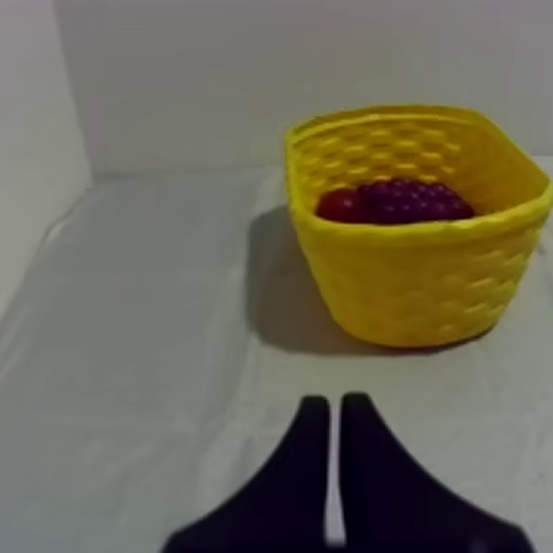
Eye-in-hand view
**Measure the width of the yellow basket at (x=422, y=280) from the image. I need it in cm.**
About 17.0 cm

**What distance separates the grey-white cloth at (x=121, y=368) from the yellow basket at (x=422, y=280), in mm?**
About 248 mm

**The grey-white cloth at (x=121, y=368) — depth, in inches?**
About 17.3 in

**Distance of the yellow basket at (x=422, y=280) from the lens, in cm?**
About 37.6 cm

